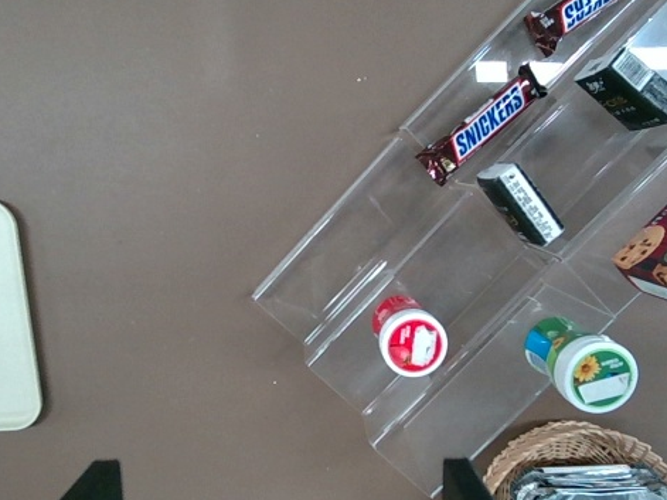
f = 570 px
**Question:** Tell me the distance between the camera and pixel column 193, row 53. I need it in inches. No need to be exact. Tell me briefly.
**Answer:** Pixel column 193, row 53 is at a depth of 23 inches.

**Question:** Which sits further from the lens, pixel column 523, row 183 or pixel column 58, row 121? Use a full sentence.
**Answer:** Between pixel column 58, row 121 and pixel column 523, row 183, the more distant from the lens is pixel column 58, row 121.

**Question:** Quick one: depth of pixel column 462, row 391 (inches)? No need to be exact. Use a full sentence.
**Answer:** The camera sees pixel column 462, row 391 at a depth of 21 inches.

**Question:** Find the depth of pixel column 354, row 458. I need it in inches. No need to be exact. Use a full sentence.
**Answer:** From the lens, pixel column 354, row 458 is about 25 inches away.

